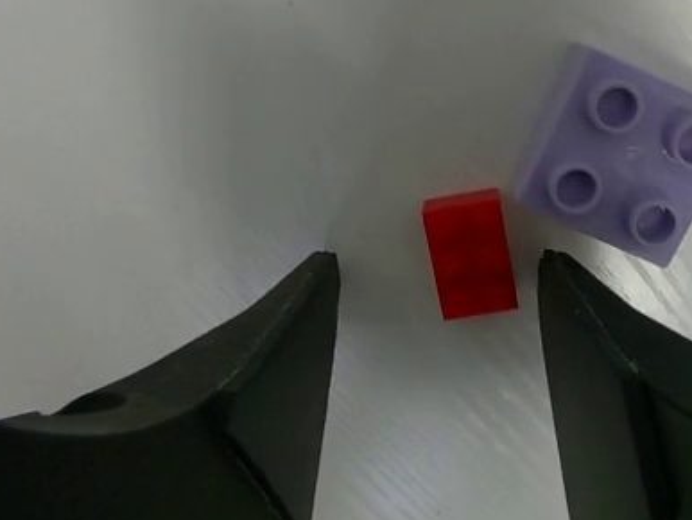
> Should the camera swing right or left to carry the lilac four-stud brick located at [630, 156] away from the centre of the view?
left
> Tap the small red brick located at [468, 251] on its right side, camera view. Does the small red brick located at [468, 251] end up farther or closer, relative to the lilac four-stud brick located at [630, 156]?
farther
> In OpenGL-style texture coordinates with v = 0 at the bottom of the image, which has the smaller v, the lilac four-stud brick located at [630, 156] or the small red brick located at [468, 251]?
the small red brick
